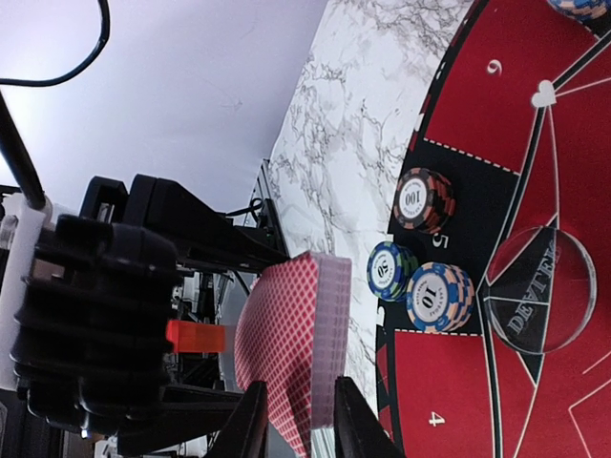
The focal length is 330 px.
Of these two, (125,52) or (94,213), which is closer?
(94,213)

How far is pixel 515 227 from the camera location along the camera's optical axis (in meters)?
0.146

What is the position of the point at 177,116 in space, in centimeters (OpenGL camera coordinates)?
(-22.3, 20.3, -56.2)

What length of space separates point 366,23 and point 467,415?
382 mm

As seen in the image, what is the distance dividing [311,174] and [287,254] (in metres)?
0.117

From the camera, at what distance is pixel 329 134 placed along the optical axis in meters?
0.382

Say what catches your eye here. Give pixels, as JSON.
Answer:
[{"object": "clear dealer button", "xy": [539, 291]}]

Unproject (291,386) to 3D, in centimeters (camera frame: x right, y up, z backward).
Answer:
(-0.2, -5.4, -10.3)

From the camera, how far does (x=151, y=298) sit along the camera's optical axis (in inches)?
1.75

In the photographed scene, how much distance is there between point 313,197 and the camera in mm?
402

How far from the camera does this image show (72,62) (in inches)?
17.28

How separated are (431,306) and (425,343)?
0.039 m

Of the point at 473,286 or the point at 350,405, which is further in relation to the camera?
the point at 473,286

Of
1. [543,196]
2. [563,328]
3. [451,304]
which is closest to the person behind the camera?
[563,328]

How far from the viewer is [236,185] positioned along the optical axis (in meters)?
0.693

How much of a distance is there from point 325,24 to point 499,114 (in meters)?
0.386

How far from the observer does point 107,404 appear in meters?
0.034

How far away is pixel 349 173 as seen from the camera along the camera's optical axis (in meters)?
0.326
